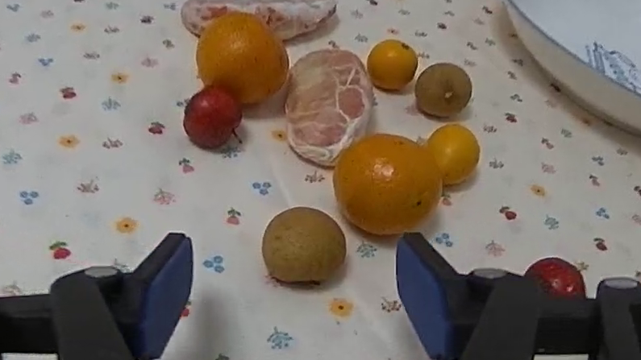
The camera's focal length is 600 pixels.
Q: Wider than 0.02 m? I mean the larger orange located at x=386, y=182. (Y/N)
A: Y
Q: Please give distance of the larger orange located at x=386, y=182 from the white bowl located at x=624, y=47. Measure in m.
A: Approximately 0.278 m.
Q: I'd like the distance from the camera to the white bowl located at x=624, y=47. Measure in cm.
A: The white bowl located at x=624, y=47 sits about 38.2 cm away.
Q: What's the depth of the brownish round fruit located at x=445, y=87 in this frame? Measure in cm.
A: Maybe 27.3 cm.
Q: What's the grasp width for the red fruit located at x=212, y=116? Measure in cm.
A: That'd be about 2.1 cm.
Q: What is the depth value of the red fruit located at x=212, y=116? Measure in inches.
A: 9.1 in.
